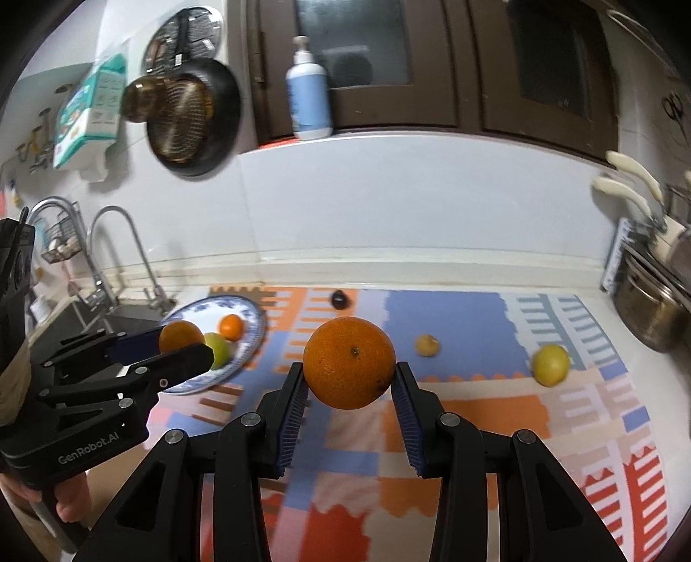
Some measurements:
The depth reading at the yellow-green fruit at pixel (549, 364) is 0.225m.
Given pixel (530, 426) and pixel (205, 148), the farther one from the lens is pixel (205, 148).
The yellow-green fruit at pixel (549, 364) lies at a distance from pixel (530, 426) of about 0.071m.
